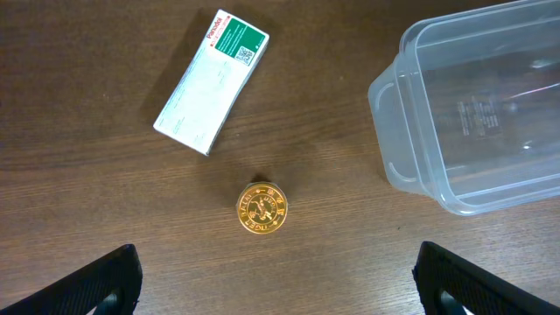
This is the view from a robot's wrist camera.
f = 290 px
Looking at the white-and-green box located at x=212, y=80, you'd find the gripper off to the right in this shot.
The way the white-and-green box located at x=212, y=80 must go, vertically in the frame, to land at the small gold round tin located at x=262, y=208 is down.
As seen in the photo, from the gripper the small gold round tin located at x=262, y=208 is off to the left.
